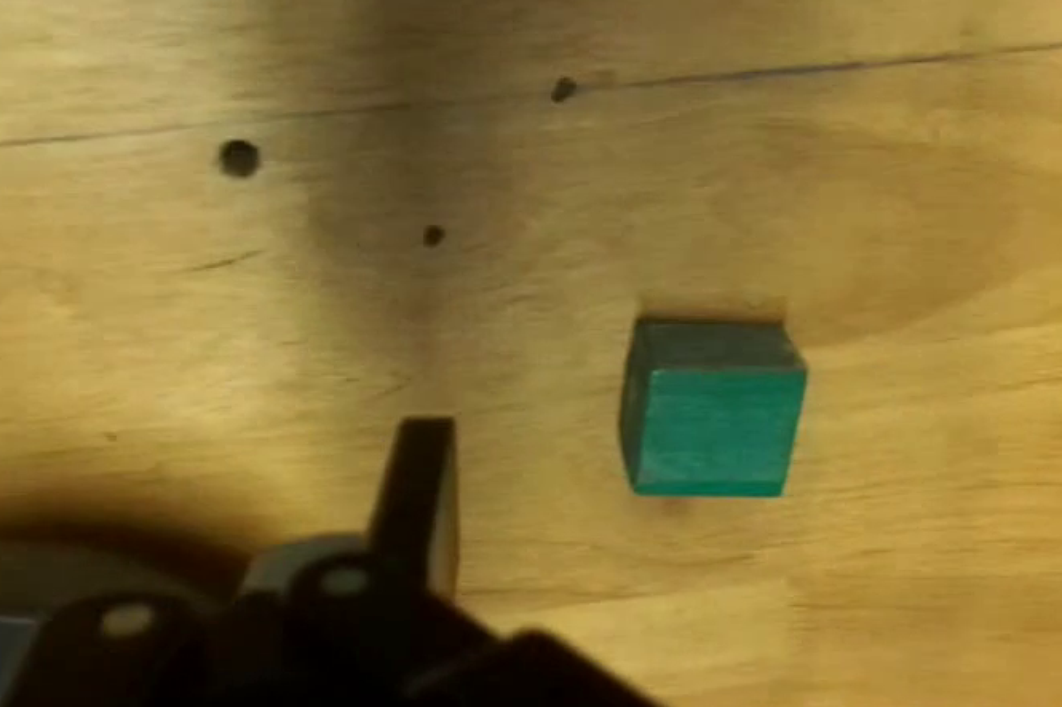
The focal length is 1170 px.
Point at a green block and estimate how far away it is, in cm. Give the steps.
Location: (716, 369)
Opposite edges: (709, 495), (715, 321)
Apparent span = sqrt((715 - 709)^2 + (495 - 321)^2) = 174 px
Actual span ≈ 4.5 cm
Distance from the camera = focal length * actual span / apparent span = 1170 * 4.5 / 174 = 30.3 cm
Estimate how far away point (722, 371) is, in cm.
28.8
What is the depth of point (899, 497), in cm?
34.1
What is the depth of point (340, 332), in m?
0.30
